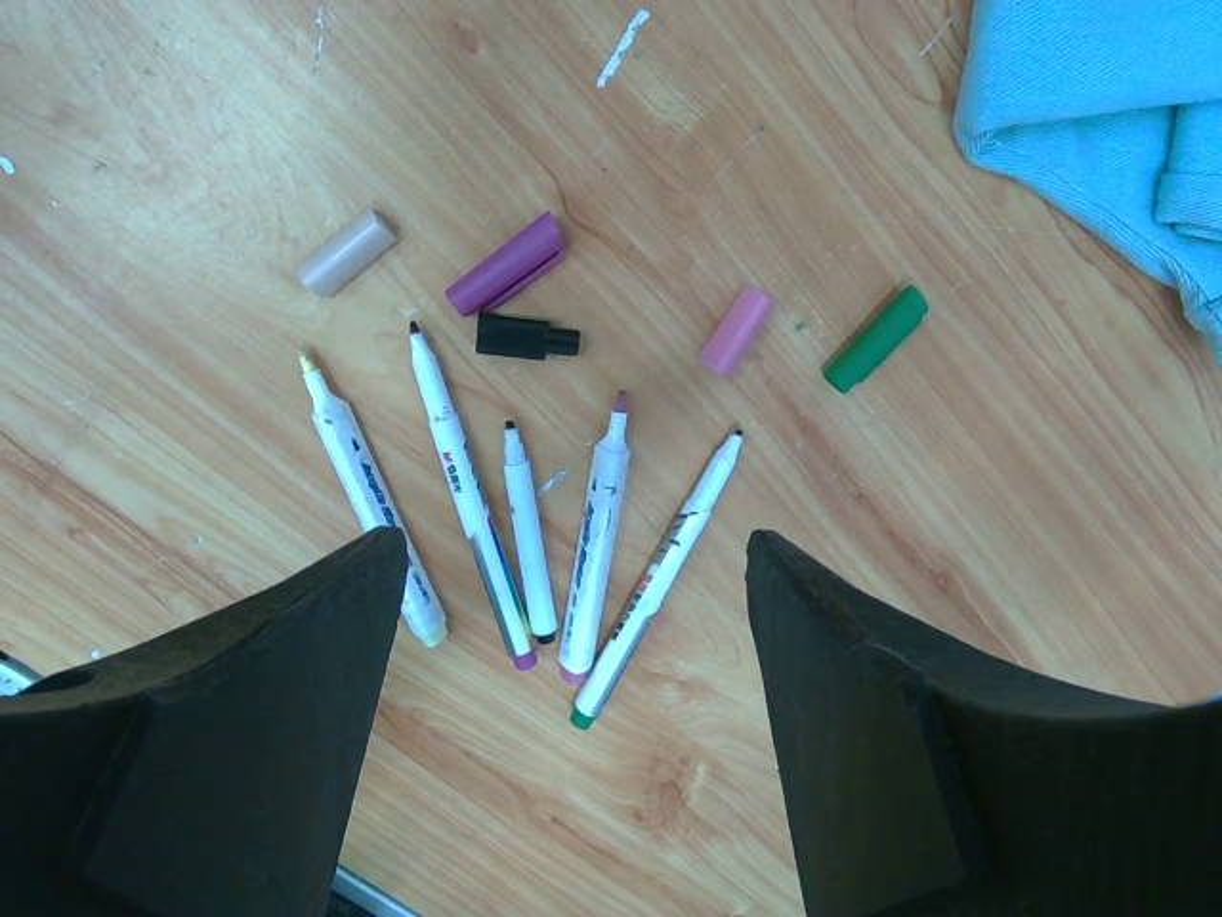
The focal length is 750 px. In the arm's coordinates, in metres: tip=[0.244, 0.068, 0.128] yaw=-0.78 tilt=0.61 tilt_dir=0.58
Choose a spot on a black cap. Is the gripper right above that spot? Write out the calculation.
Black cap: pixel (503, 335)
Going straight down, the gripper lands at: (539, 421)
Offset right in the image ≈ -0.012 m
Offset up in the image ≈ 0.030 m
Image right, in the arm's axes = (cos(yaw), sin(yaw)) = (cos(-0.78), sin(-0.78)) = (0.711, -0.703)
Image up, in the arm's axes = (-sin(yaw), cos(yaw)) = (0.703, 0.711)
Move = offset right · image right + offset up · image up = -0.012 · (0.711, -0.703) + 0.030 · (0.703, 0.711) = (0.013, 0.030) m
New position = tip + move = (0.244, 0.068) + (0.013, 0.030) = (0.257, 0.098) m
Distance to move = √(0.013² + 0.030²) = 0.033 m
Lined up (within 0.02 m)? 0.033 ≥ 0.02, so no
